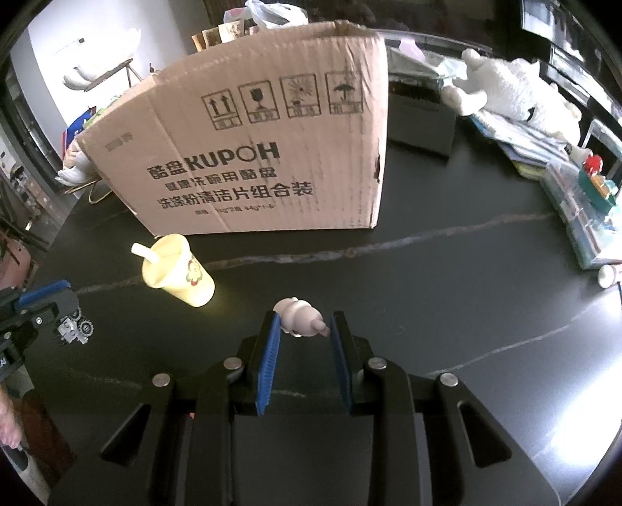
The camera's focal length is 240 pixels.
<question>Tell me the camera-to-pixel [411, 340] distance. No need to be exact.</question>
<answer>143 mm</answer>
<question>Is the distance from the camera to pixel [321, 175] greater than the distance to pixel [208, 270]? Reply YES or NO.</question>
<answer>NO</answer>
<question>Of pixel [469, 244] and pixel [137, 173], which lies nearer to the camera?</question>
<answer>Pixel [137, 173]</answer>
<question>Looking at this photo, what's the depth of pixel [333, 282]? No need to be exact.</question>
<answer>176 mm</answer>
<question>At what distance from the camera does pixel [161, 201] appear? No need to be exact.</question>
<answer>177 mm</answer>
